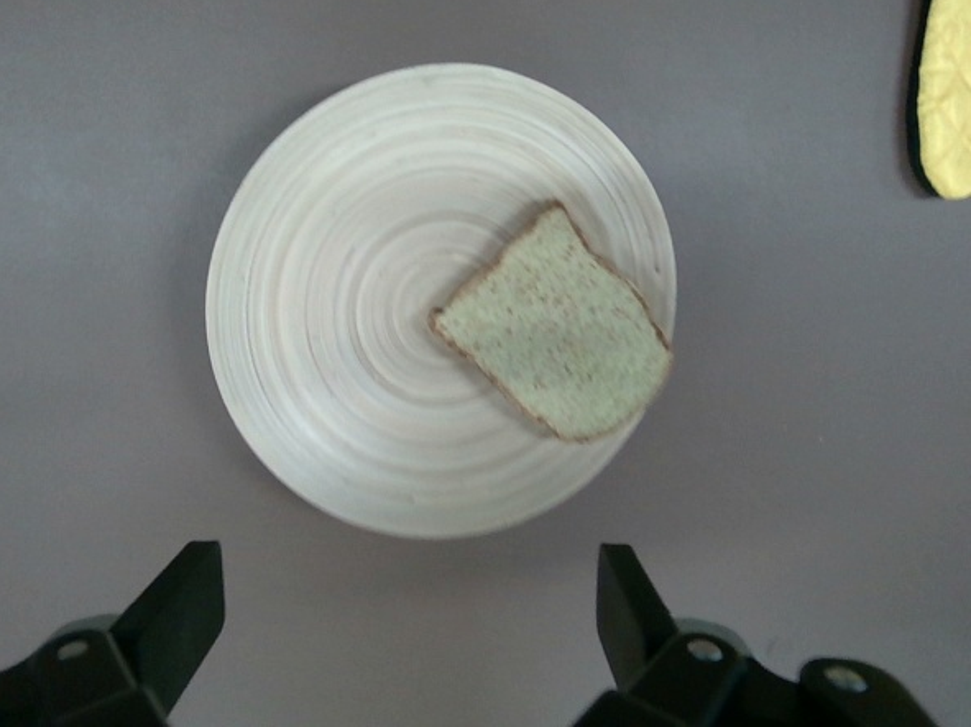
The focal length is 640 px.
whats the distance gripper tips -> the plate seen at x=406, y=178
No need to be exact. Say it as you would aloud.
eleven inches
